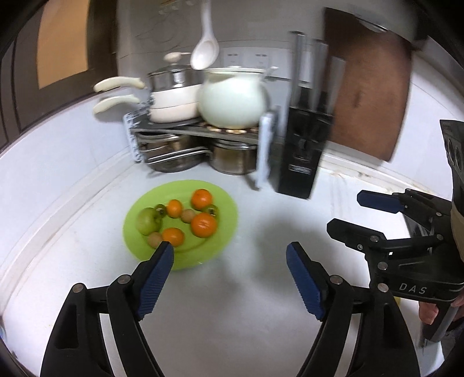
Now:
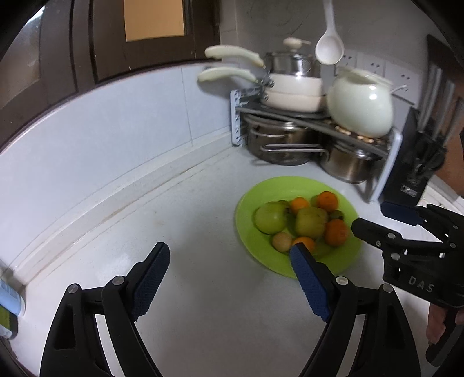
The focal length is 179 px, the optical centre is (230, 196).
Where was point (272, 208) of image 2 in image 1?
[144, 213]
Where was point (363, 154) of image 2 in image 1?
[246, 145]
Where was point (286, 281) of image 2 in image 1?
hidden
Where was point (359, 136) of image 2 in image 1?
[228, 130]
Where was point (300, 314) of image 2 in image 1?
[176, 299]
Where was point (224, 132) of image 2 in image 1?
[125, 153]
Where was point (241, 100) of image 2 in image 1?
[134, 121]
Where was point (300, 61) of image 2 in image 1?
[177, 73]
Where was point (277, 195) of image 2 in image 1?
[161, 200]
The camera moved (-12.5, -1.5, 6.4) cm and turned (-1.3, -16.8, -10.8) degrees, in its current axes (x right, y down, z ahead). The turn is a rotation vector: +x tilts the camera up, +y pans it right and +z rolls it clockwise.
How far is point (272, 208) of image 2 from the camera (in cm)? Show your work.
In image 1: (144, 213)
Lens distortion: too large to triangulate
Depth ≈ 25.0 cm
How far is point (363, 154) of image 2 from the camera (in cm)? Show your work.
In image 1: (246, 145)
Lens distortion: too large to triangulate
Depth ≈ 29.8 cm
